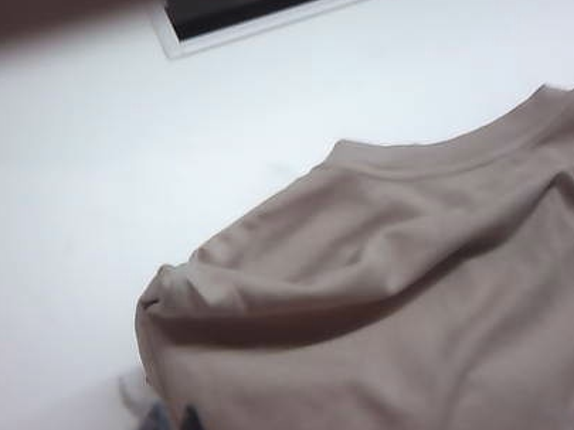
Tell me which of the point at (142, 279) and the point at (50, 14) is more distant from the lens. The point at (50, 14)
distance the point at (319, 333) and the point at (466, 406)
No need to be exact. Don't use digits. Eighty-nine millimetres
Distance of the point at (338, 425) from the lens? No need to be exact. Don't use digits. Three hundred sixty-two millimetres
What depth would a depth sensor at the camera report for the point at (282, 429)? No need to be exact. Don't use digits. Three hundred fifty-seven millimetres
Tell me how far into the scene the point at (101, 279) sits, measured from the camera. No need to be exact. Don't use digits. Four hundred ten millimetres
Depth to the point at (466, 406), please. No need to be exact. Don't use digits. Three hundred seventy-six millimetres
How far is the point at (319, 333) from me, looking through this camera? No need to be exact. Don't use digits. Three hundred eighty-four millimetres
